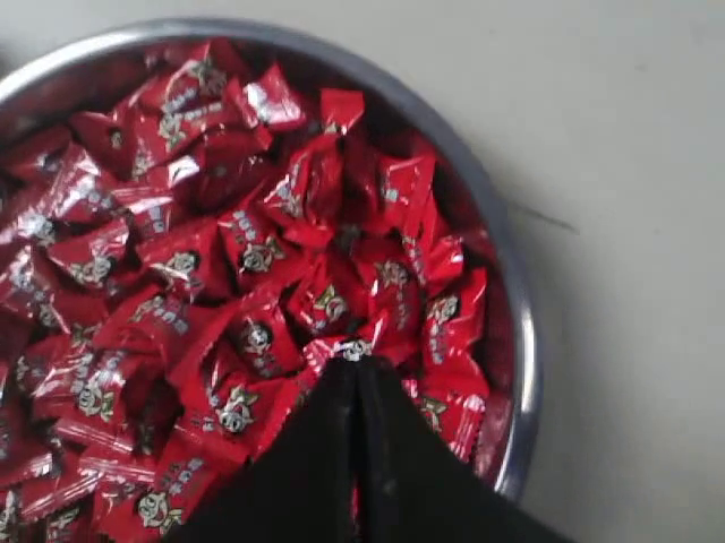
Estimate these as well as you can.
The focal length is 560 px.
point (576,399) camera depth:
0.206 meters
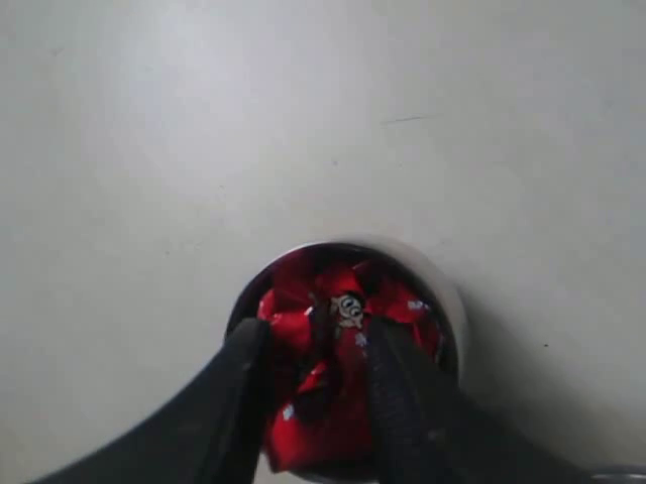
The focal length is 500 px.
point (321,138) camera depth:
0.224 meters
